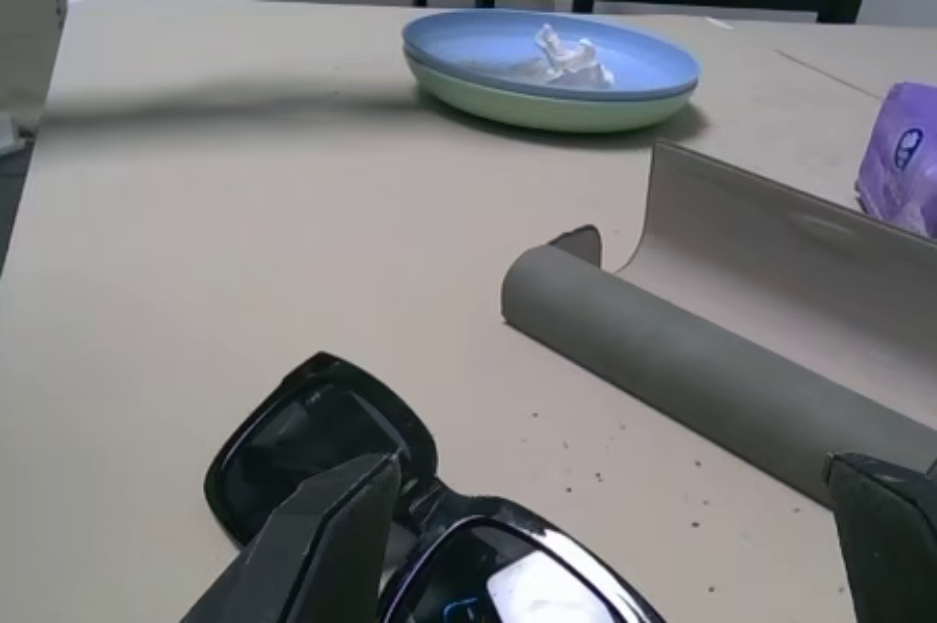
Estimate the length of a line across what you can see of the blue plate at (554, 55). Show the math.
True size ≈ 18.6 cm
Edges: (403, 34), (697, 76)
Apparent size = sqrt((697 - 403)^2 + (76 - 34)^2) = 297 px
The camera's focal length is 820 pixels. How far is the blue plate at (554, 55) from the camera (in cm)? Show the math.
Distance from the camera = focal length * true size / apparent size = 820 * 18.6 / 297 = 51.4 cm
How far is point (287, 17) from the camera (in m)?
0.619
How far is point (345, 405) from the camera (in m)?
0.210
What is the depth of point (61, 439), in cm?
20.9
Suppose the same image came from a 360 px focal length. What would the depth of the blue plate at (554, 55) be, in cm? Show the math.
Distance from the camera = focal length * true size / apparent size = 360 * 18.6 / 297 = 22.5 cm
